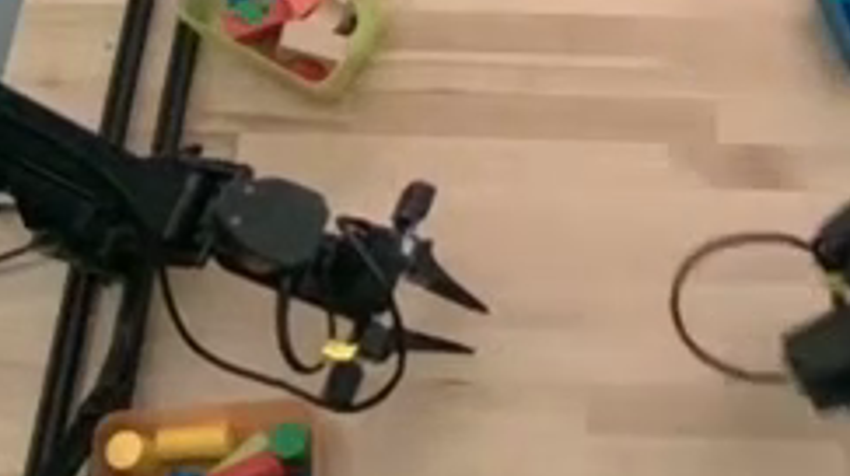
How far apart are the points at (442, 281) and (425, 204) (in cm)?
6.3
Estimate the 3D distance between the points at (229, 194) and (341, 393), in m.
0.17
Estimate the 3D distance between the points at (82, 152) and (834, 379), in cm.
52.9
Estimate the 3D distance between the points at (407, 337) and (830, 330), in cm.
33.1
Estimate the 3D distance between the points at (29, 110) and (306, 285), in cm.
22.7
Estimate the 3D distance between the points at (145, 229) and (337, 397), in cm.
18.5
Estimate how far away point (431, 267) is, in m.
0.87
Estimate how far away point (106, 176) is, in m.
0.79
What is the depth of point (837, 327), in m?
0.71
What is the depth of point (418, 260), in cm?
87.8
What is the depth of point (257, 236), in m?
0.76
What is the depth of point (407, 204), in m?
0.88
